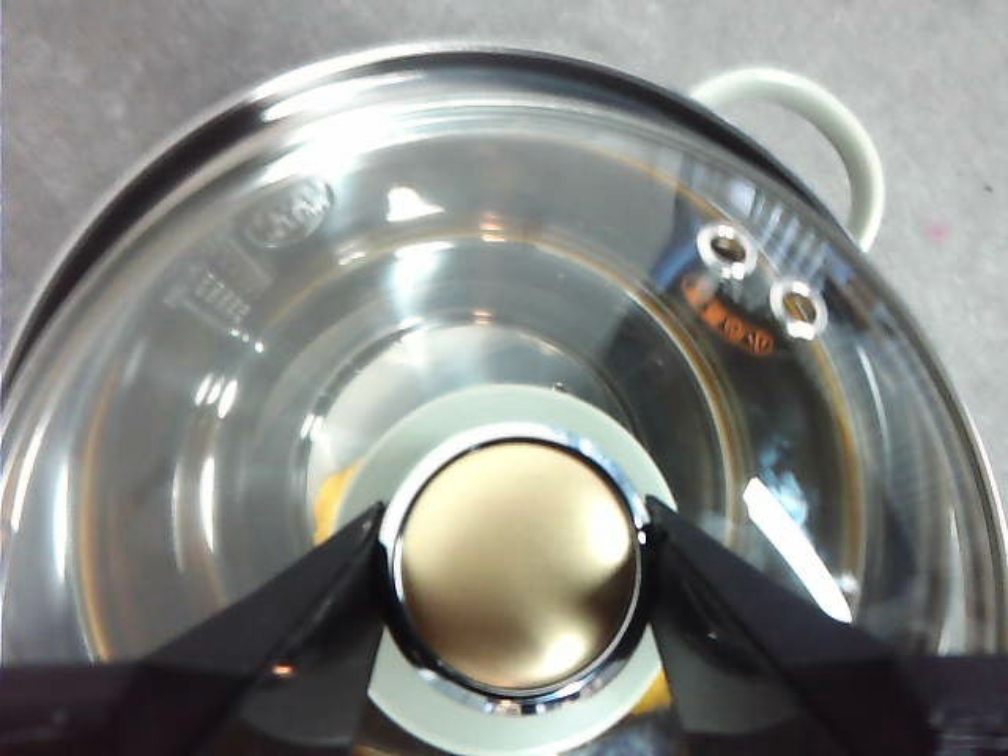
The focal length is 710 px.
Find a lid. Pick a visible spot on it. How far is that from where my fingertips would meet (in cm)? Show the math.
Where the fingertips would meet: at (515, 523), depth ≈ 13.3 cm
Lid: at (389, 235), depth ≈ 18.8 cm
Ahead = object depth - fingertip depth = 18.8 - 13.3 = 5.5 cm
Right of the fingertips ≈ -3.3 cm
Down from the fingertips ≈ -6.5 cm
Total distance = √(ahead² + right² + down²) = √(5.5² + (-3.3)² + (-6.5)²) = 9.1 cm
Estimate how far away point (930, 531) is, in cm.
18.3
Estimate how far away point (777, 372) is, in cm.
19.4
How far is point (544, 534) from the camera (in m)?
0.107
